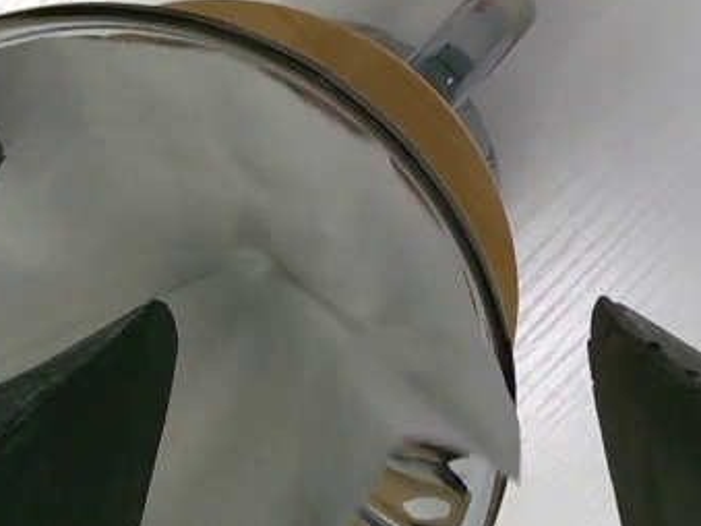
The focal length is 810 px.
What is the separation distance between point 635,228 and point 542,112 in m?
0.049

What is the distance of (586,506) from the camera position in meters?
0.285

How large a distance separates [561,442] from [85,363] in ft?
0.677

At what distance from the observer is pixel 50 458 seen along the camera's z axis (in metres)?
0.097

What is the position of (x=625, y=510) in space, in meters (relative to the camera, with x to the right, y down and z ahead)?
(0.044, 0.039, 0.129)

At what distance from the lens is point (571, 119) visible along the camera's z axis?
0.254 m

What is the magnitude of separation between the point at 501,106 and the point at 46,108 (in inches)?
6.81

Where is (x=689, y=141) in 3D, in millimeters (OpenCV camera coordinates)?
(109, -39, 251)

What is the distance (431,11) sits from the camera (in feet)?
0.827

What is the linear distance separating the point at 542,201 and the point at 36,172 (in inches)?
7.09

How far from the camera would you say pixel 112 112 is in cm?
11.3

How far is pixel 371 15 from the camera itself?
25.5 centimetres

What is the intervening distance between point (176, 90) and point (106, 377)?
0.041m

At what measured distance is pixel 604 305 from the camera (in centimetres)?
14.3

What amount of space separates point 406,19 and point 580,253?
95mm

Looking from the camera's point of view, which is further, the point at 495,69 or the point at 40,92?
the point at 495,69

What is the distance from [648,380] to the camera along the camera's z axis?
11.6 cm

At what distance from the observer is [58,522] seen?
0.329ft

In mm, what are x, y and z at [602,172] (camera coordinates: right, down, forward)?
(82, -29, 257)
